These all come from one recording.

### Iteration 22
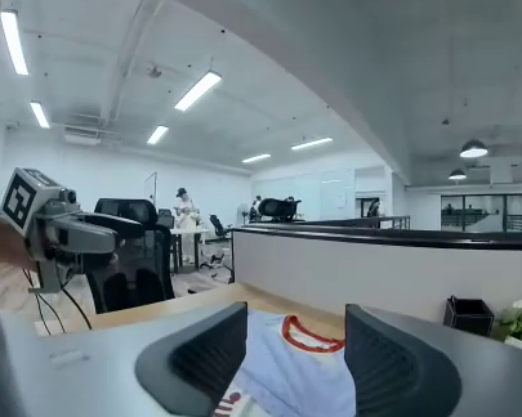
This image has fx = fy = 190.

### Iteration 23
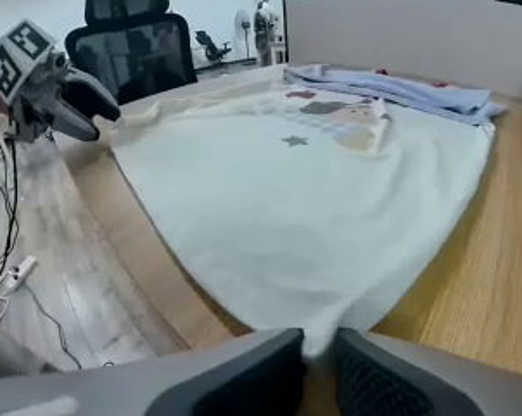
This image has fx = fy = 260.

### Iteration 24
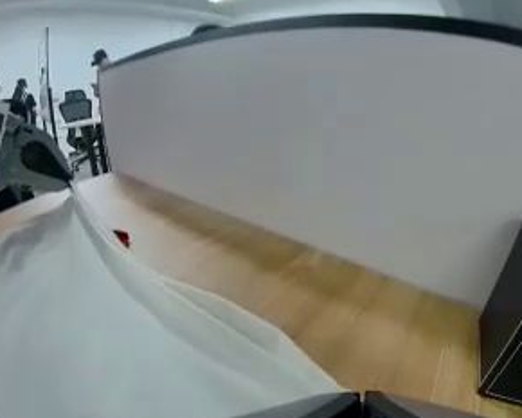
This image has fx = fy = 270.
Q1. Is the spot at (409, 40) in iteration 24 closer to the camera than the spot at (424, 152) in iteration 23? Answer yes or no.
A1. Yes

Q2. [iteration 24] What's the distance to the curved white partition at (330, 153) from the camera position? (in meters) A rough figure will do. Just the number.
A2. 0.27

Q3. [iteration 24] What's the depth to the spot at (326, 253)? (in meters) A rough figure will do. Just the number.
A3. 0.31

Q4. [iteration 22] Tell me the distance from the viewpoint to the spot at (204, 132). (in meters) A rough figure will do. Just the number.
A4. 5.92

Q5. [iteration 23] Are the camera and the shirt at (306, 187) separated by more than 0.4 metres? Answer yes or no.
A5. No

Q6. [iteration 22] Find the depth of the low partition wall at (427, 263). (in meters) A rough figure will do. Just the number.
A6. 0.35

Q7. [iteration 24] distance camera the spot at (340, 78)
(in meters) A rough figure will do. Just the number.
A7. 0.24

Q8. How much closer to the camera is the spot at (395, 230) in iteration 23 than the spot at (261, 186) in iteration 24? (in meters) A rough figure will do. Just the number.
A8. 0.20

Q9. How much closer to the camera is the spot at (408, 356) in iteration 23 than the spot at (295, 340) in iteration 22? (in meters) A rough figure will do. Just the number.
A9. 0.35

